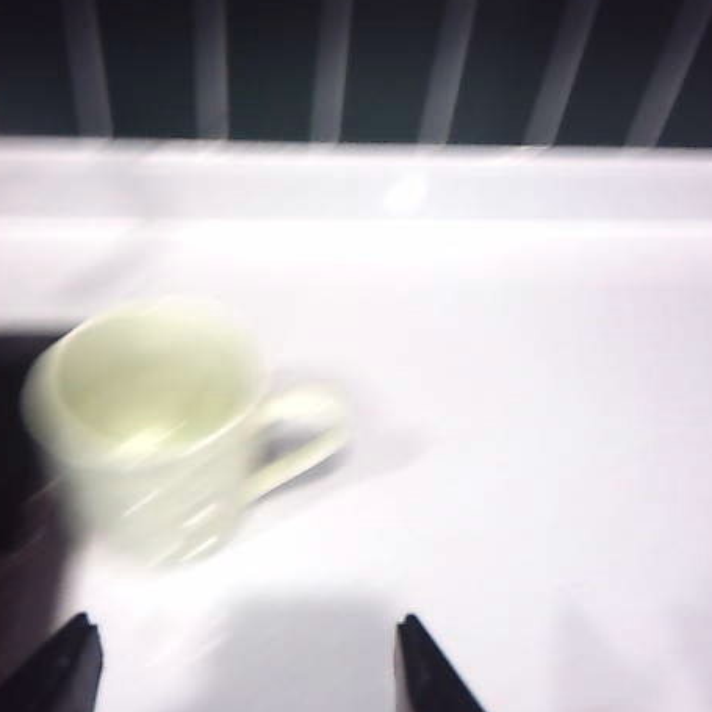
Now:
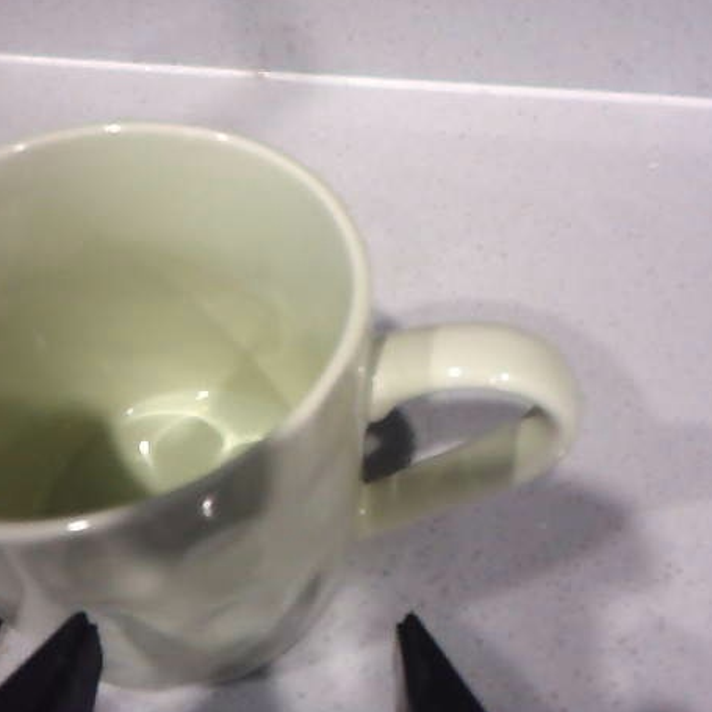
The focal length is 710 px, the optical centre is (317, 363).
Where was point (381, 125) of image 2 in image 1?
[205, 258]
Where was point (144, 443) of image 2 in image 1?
[123, 439]
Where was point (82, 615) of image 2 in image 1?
on the gripper
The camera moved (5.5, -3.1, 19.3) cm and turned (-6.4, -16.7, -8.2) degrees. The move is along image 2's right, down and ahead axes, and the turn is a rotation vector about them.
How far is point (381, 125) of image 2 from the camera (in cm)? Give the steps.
Same point in image 1: (205, 258)
Lens distortion: small
Corrected for the turn = (205, 258) rotated by (6.4, 16.7, 8.2) degrees = (435, 175)
Shift in x = 435 − 381 = 54 px
Pixels from centre = 435 − 317 = 118 px
Depth = (focal length × move right − pixels from centre × move ahead) / shift = (710 × 5.5 − 118 × 19.3) / 54 = (3905 − 2277.4) / 54 = 1627.6 / 54 = 30.1 cm
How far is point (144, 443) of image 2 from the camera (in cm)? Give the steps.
Same point in image 1: (123, 439)
Lens distortion: small
Corrected for the turn = (123, 439) rotated by (6.4, 16.7, 8.2) degrees = (332, 345)
Shift in x = 332 − 144 = 188 px
Pixels from centre = 332 − 317 = 15 px
Depth = (focal length × move right − pixels from centre × move ahead) / shift = (710 × 5.5 − 15 × 19.3) / 188 = (3905 − 289.5) / 188 = 3615.5 / 188 = 19.2 cm
